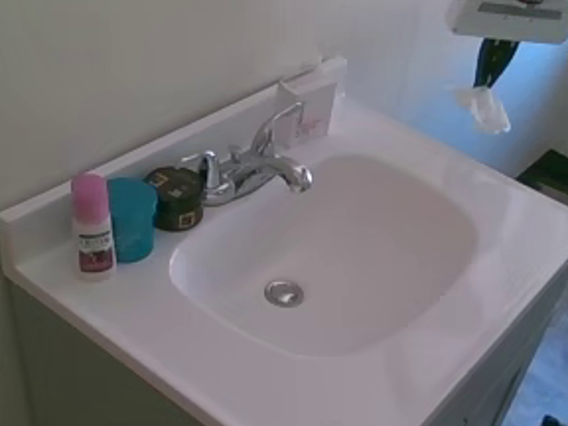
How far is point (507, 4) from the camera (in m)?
1.091
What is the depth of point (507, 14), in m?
1.101
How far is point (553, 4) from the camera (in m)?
1.095
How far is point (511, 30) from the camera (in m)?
1.121
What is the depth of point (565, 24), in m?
1.136
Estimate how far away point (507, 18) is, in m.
1.105
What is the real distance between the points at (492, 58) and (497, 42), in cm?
2.6
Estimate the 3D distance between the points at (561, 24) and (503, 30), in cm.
9.1
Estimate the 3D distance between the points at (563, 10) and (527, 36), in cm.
5.9
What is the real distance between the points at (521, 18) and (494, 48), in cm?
5.6
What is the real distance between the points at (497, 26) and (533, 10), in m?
0.055
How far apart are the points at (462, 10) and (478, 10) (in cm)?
2.6
